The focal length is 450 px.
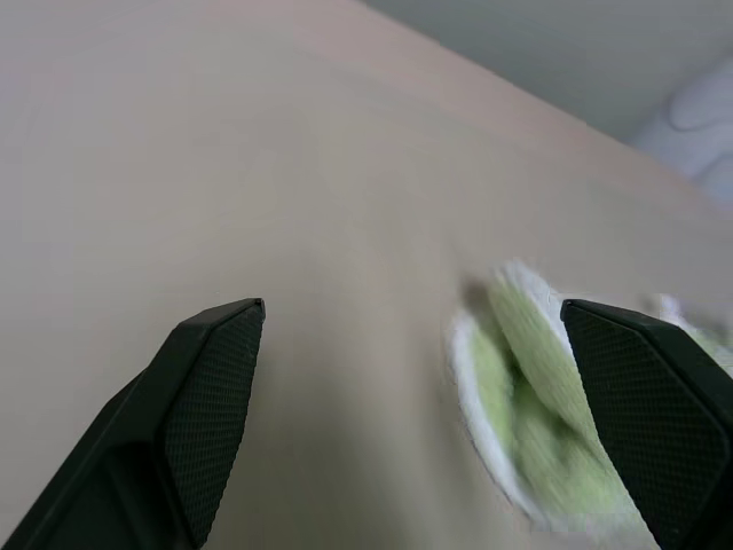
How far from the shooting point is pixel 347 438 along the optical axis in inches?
5.88

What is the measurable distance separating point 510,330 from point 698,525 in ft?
0.47

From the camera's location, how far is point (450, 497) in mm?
159

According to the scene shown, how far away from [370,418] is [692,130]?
39.53 inches

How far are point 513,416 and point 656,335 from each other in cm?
12.4

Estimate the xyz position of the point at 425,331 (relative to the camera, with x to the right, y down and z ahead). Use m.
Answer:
(0.026, 0.024, 0.199)

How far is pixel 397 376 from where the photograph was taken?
0.18 m

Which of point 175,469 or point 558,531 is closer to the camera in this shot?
point 175,469

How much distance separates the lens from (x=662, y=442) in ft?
0.23

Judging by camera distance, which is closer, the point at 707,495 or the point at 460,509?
the point at 707,495

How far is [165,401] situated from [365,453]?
0.334 feet

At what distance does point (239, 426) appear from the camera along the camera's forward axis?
89 millimetres

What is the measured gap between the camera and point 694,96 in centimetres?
86.1

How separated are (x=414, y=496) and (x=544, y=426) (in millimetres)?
68

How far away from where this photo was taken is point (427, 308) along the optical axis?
20.7 cm

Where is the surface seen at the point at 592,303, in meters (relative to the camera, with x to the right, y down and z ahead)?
(0.048, 0.006, 0.096)

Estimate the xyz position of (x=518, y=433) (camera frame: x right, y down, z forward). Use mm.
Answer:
(62, 64, 184)

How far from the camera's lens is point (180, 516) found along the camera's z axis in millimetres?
63

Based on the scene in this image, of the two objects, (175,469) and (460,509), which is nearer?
(175,469)

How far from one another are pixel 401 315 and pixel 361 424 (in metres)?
0.06

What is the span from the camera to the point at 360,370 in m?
0.17
